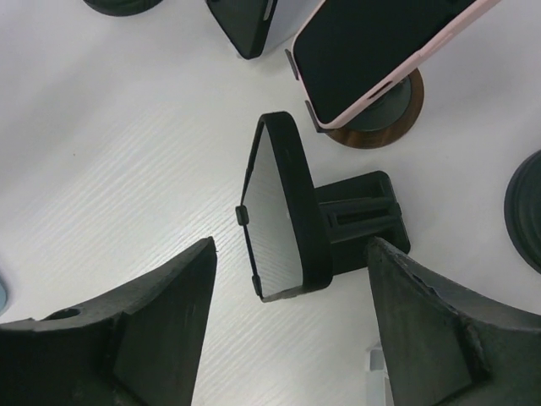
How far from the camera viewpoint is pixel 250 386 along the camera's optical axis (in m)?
0.281

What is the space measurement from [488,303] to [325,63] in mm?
196

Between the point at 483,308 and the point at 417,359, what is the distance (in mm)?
23

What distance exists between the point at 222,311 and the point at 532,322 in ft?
0.836

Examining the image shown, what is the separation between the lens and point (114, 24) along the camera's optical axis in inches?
13.82

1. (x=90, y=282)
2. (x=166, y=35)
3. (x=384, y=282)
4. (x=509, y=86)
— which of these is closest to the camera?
(x=384, y=282)

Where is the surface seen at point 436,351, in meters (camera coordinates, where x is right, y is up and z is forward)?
(0.036, -0.032, 0.076)

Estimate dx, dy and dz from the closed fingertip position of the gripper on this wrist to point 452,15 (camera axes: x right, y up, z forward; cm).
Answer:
(7.8, 10.6, 1.8)

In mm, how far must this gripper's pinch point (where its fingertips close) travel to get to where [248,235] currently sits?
141

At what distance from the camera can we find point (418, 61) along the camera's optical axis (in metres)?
0.188

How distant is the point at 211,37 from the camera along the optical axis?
0.333m

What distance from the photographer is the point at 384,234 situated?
0.840 ft

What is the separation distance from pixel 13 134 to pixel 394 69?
341mm

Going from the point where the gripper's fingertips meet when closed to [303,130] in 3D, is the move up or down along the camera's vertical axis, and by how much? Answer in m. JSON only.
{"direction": "up", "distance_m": 0.078}

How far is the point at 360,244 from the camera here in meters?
0.261

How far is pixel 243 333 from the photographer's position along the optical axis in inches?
11.34

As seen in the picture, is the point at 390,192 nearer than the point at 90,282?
Yes

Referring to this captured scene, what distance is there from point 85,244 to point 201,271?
238 mm

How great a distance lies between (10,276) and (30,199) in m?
0.068

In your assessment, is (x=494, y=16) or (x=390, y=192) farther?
(x=494, y=16)

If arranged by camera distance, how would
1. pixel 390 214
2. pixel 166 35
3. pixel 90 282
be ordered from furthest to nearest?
pixel 166 35 → pixel 90 282 → pixel 390 214

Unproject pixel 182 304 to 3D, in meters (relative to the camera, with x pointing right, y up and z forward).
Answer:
(-0.025, -0.029, 0.105)

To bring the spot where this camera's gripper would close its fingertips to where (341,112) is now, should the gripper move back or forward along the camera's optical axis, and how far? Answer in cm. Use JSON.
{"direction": "forward", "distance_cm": 8.4}

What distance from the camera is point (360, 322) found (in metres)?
0.274

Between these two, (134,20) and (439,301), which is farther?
(134,20)

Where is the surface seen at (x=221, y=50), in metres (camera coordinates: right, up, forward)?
(-0.043, 0.136, 0.329)

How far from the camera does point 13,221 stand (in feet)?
1.103
